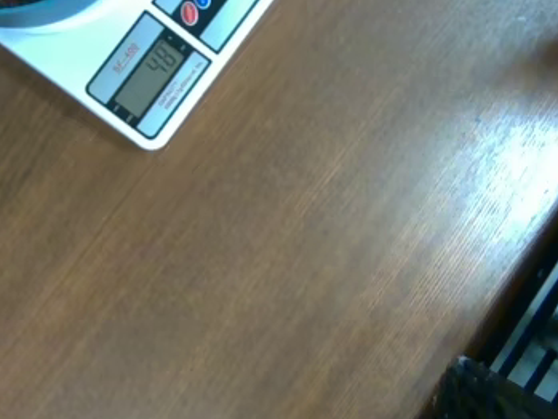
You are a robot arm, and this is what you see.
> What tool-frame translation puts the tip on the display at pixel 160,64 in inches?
Left by 1.2 in, up by 0.0 in, forward by 10.9 in.
